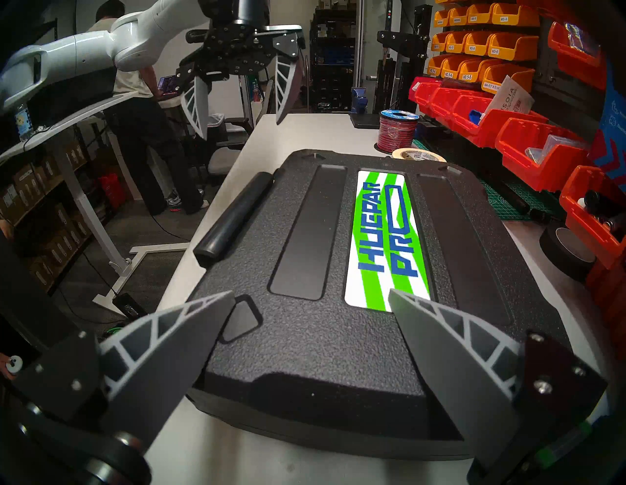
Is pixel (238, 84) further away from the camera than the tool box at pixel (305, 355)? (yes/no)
yes
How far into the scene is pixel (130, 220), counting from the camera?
around 188.3 centimetres
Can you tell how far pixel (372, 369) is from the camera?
around 8.7 centimetres
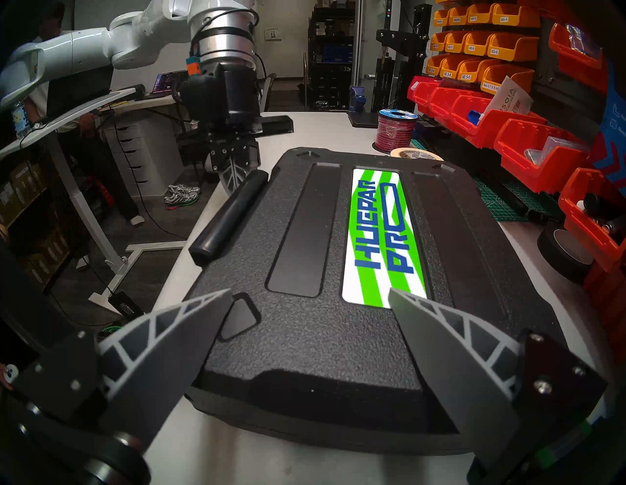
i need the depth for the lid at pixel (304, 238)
around 14.5 centimetres
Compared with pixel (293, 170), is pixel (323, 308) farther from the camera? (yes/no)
no
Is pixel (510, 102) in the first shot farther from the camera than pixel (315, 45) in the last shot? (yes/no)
no
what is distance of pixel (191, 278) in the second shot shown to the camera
around 26.7 centimetres
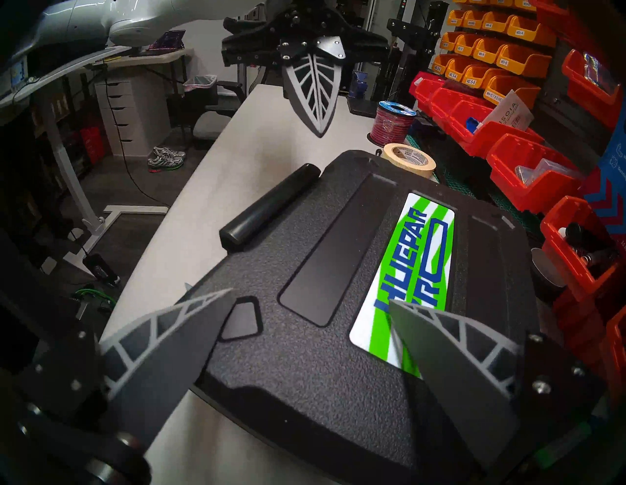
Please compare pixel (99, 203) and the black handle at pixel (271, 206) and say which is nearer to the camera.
the black handle at pixel (271, 206)
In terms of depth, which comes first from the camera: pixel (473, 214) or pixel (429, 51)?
pixel (473, 214)
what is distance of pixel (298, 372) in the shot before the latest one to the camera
around 8.6 centimetres
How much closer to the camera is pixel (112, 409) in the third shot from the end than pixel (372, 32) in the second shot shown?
143.2 centimetres
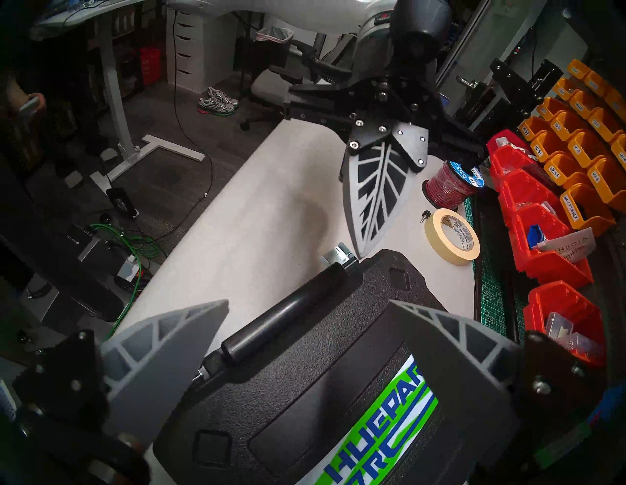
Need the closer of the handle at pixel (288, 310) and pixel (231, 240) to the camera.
the handle at pixel (288, 310)
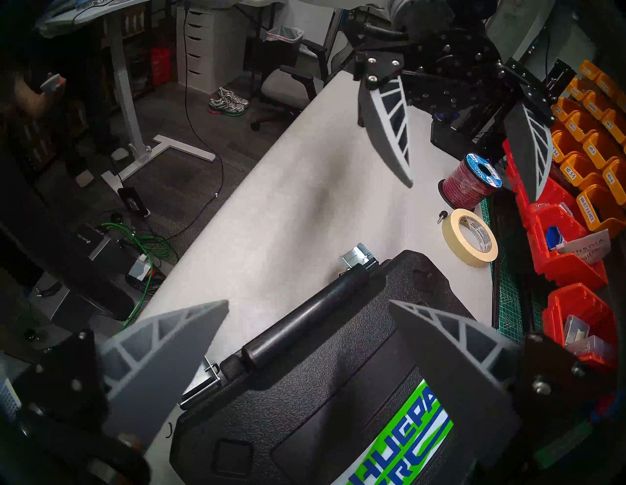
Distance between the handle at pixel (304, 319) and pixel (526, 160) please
around 18.5 centimetres
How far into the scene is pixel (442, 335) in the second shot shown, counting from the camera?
around 7.2 centimetres
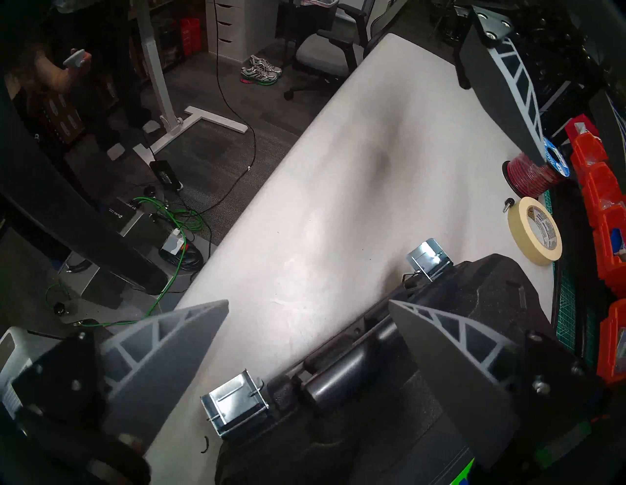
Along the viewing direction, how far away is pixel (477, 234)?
around 31.6 centimetres
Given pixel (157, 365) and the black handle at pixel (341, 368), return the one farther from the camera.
the black handle at pixel (341, 368)
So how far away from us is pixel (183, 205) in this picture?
around 118.8 centimetres
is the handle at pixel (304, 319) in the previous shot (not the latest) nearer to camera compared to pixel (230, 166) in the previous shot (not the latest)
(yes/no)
yes
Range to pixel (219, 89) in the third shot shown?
around 213.1 centimetres
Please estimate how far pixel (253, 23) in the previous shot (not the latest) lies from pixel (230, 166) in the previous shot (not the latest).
around 152.9 centimetres
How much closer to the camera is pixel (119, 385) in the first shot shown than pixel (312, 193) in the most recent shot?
24.5 centimetres
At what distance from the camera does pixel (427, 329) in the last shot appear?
around 8.0 centimetres
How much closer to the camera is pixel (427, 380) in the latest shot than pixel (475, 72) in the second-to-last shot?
6.4 centimetres
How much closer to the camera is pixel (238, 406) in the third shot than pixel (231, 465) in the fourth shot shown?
2.8 centimetres
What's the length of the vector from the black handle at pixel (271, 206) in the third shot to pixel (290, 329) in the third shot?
around 8.5 centimetres
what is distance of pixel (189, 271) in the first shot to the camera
around 27.9 centimetres
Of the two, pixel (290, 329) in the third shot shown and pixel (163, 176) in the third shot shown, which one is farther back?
pixel (163, 176) in the third shot shown
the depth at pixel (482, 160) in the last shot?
around 39.5 centimetres
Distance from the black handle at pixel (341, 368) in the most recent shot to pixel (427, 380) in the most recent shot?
around 5.0 centimetres
